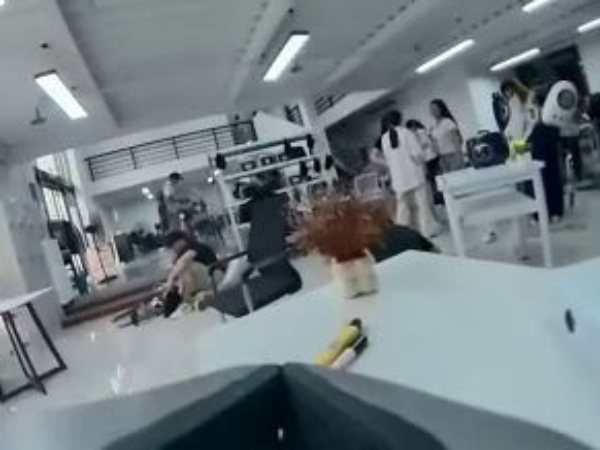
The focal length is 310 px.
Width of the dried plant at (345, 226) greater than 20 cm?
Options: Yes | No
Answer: No
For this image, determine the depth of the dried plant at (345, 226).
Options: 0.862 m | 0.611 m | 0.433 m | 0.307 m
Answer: 0.611 m
